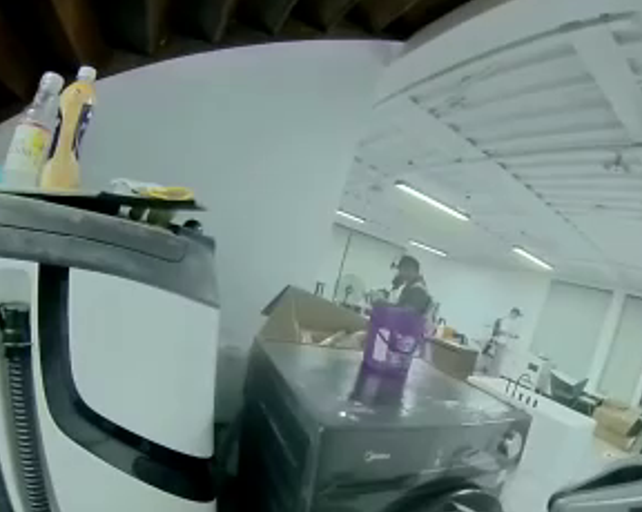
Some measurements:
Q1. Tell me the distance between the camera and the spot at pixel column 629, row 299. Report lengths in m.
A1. About 3.49 m

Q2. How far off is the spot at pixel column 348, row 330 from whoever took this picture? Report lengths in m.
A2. About 1.61 m

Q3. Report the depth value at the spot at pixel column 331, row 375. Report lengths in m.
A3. About 0.75 m

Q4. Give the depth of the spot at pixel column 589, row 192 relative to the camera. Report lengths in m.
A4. About 2.72 m

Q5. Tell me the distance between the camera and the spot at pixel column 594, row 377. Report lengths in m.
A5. About 3.33 m

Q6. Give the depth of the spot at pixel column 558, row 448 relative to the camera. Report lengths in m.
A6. About 2.02 m

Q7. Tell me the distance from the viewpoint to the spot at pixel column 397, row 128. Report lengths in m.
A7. About 3.59 m

